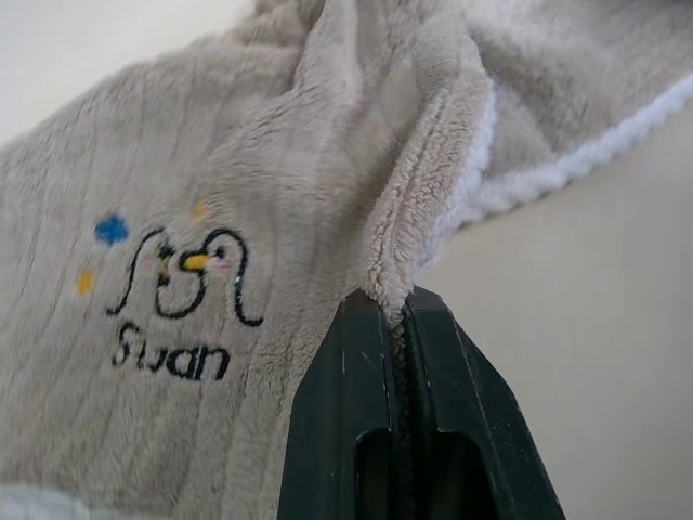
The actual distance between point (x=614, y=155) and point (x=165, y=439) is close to 15.0cm.
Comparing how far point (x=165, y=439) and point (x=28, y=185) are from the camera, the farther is point (x=28, y=185).
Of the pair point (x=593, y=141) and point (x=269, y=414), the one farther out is point (x=593, y=141).
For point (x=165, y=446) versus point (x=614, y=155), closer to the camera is point (x=165, y=446).
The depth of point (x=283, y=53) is 13.2cm.
